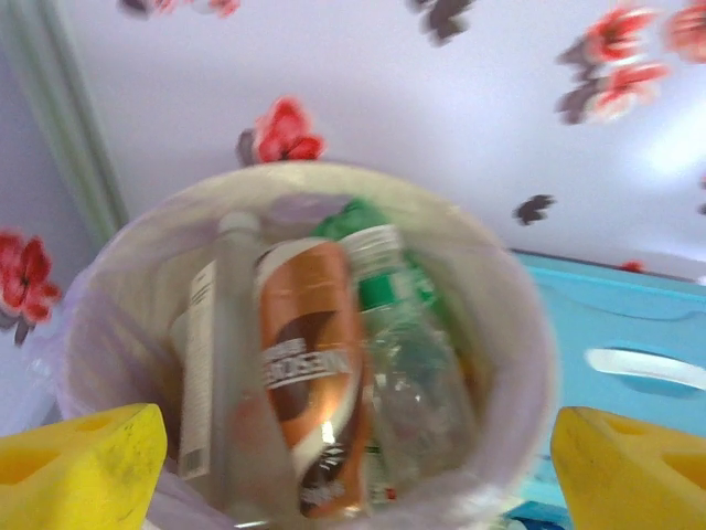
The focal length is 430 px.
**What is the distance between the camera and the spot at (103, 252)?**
That's 24.5 cm.

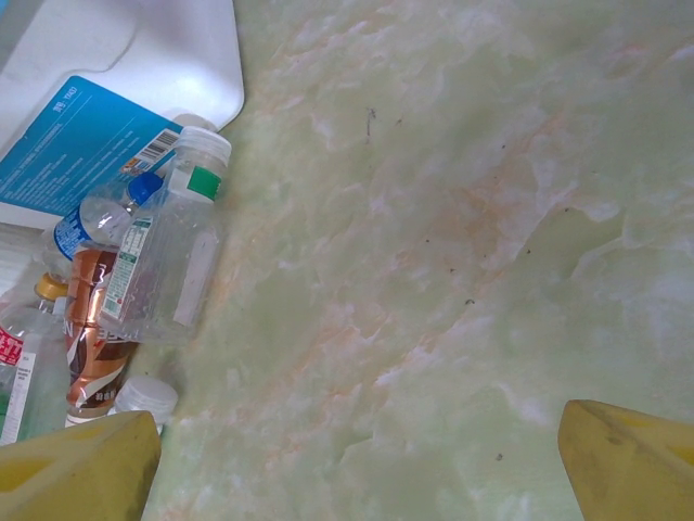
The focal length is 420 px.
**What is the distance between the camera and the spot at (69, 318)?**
That's 33.8 cm.

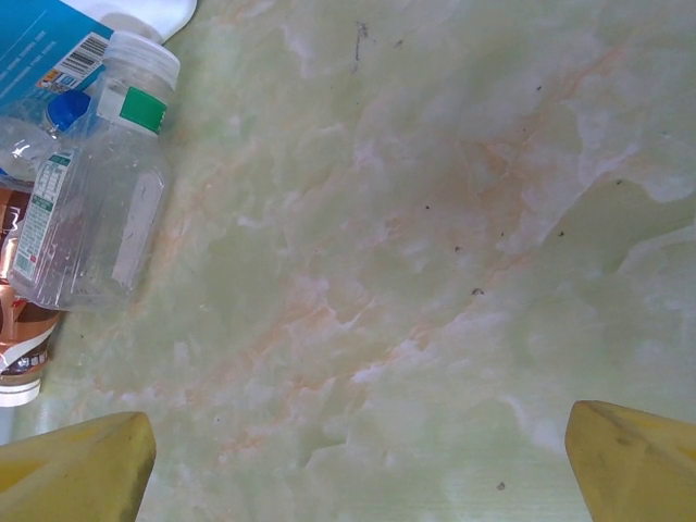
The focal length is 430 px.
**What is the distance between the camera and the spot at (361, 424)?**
That's 18.6 cm.

